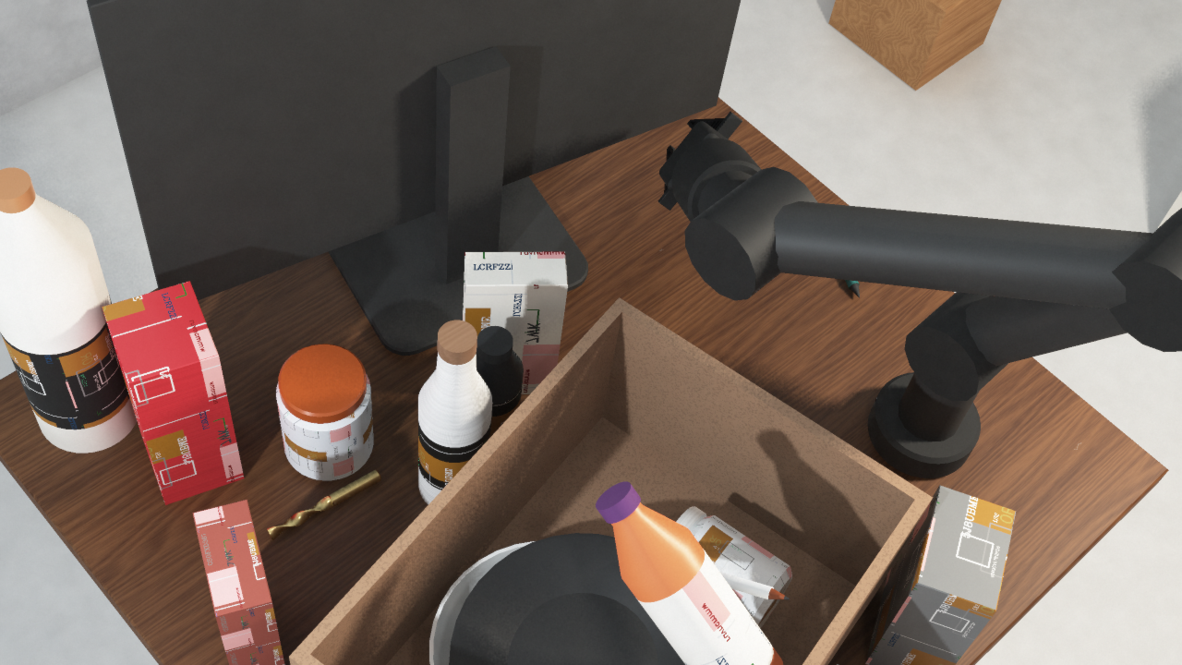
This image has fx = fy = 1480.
Q1. i need the depth for pixel column 337, row 275
No need to be exact. Don't use digits.
A1. one hundred forty-two centimetres

Q2. What distance separates the monitor near column 384, row 130 from the camera? No need to be exact. Don't use digits.
A2. one hundred twenty-four centimetres

Q3. Checking: how far is pixel column 658, row 658 from my camera right now? No need to be exact. Don't use digits.
A3. one hundred fifteen centimetres

Q4. Depth estimate for the box near column 519, row 304, please. No need to be exact. Don't use digits.
A4. one hundred twenty-five centimetres

Q5. Distance between the box near column 519, row 304 and the monitor near column 384, row 130 please
No need to be exact. Don't use digits.
A5. eighteen centimetres

